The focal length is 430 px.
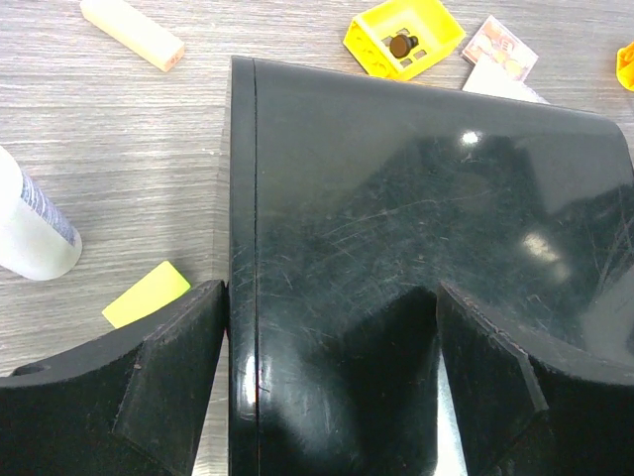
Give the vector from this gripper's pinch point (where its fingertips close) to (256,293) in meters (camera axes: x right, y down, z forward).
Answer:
(-0.023, -0.002, -0.020)

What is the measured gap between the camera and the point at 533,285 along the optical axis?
156 millimetres

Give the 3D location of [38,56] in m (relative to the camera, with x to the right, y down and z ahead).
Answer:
(-0.207, -0.135, 0.326)

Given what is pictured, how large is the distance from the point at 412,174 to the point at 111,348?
111 mm

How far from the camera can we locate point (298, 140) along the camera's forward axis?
147 mm

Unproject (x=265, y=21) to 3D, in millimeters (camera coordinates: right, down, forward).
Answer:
(-45, -194, 386)

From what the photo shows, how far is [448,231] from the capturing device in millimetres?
152

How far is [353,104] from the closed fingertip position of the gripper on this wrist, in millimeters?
69

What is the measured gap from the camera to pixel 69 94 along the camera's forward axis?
0.324m

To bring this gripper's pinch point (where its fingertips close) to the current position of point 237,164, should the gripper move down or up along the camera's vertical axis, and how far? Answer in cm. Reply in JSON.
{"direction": "up", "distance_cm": 4.2}

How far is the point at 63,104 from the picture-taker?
1.053 ft

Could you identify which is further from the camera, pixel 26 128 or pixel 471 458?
pixel 26 128

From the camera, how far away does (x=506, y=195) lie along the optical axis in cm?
16.3

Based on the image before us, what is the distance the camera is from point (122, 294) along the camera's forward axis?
29.6 centimetres

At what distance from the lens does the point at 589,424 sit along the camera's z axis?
0.191 ft

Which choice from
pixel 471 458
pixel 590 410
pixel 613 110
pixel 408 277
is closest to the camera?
pixel 590 410

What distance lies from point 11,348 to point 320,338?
0.789ft

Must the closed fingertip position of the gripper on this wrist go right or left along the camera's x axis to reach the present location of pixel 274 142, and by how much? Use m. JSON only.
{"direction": "left", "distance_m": 0.019}

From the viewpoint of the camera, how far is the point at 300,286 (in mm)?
133

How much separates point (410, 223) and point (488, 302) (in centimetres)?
4.0

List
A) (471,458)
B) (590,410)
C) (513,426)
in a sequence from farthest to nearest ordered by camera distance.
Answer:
(471,458) → (513,426) → (590,410)

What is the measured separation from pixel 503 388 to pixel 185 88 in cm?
33.4

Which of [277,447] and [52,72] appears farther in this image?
[52,72]

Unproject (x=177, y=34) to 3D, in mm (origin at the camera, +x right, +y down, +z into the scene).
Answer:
(-115, -169, 360)

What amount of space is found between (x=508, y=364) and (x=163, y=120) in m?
0.319

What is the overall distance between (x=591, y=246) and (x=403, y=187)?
0.086 metres
